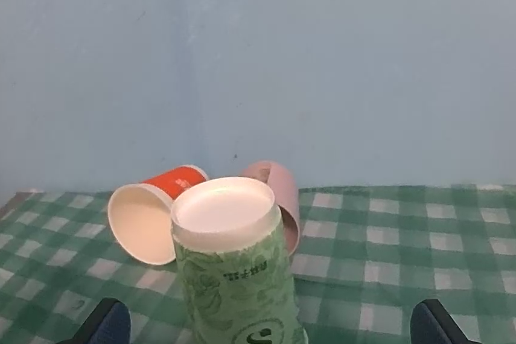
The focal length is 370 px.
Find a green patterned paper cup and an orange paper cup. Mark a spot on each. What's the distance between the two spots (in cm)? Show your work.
Green patterned paper cup: pixel (227, 224), depth ≈ 18.7 cm
Orange paper cup: pixel (137, 210), depth ≈ 36.9 cm
Difference across the image ≈ 11.8 cm
Depth difference = 36.9 − 18.7 = 18.2 cm
Distance = √(difference across the image² + depth difference²) = √(11.8² + 18.2²) = 21.7 cm
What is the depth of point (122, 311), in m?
0.102
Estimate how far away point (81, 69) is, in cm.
43.4
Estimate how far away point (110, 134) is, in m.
0.480
